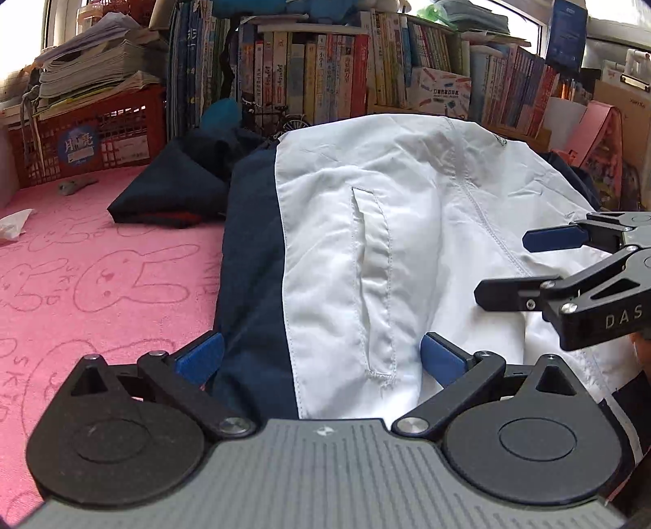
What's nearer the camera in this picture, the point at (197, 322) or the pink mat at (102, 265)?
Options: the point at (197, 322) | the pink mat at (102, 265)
the point at (197, 322)
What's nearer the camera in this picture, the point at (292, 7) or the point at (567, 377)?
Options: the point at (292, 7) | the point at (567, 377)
the point at (567, 377)
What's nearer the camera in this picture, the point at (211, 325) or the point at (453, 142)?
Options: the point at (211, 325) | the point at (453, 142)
the point at (211, 325)
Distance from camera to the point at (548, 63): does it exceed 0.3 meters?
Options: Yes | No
Yes
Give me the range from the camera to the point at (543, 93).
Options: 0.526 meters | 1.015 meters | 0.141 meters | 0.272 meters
0.526 meters
